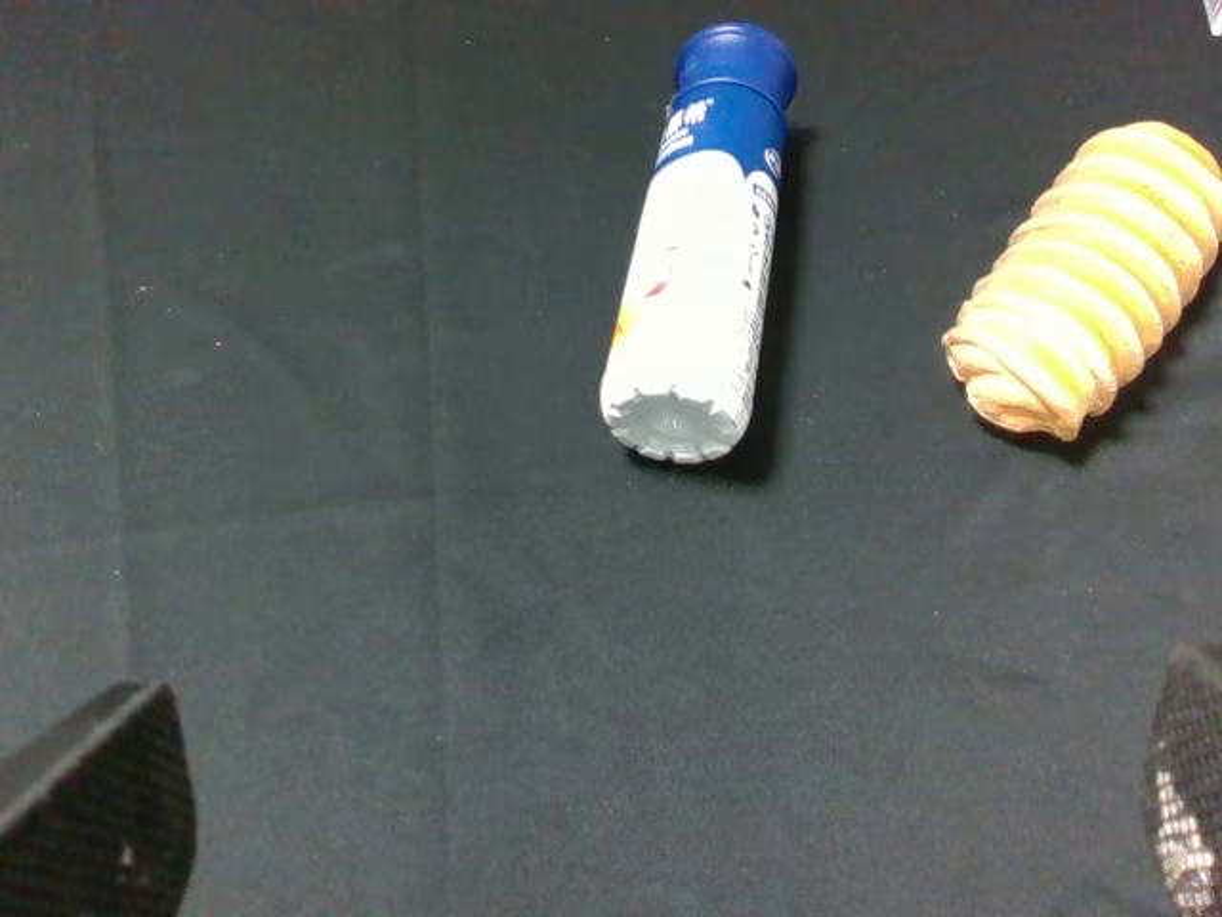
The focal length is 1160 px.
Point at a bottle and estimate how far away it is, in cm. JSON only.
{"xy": [697, 258], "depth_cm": 39.3}
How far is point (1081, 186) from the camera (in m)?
0.430
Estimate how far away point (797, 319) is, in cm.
44.2
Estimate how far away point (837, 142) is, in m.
0.492
